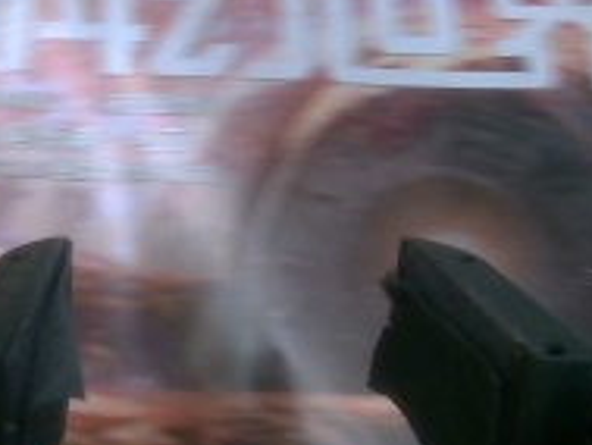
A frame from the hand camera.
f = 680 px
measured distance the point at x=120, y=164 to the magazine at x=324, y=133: 2in
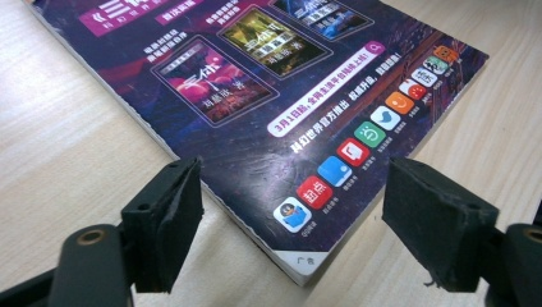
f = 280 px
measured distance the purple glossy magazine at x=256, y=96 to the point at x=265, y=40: 2in
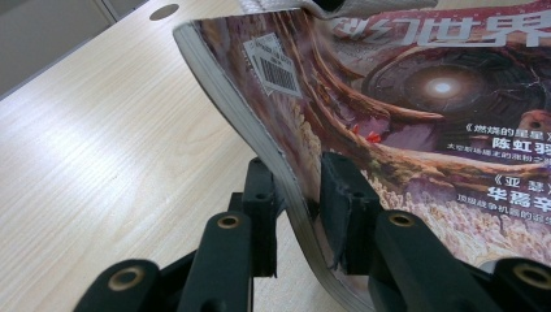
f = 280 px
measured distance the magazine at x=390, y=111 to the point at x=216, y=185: 5in
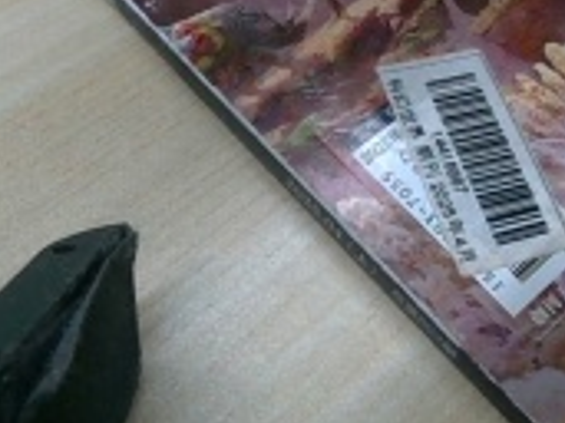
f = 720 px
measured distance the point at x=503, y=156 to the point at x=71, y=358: 3in
